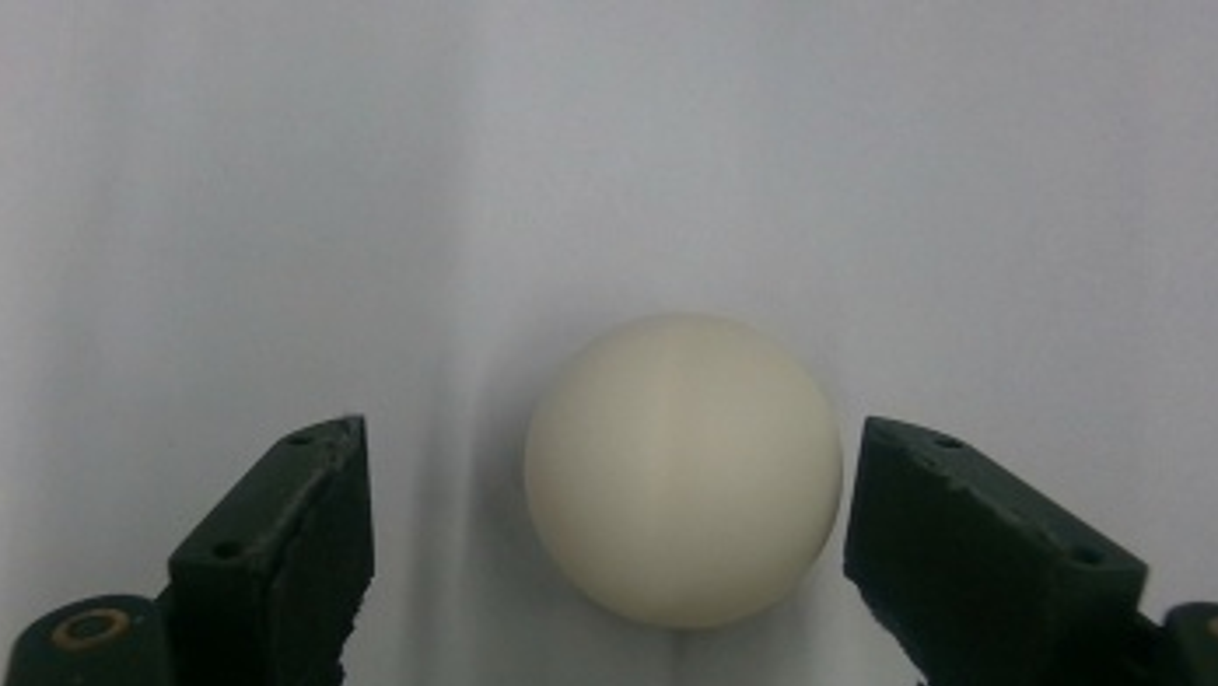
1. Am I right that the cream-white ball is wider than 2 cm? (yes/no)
yes
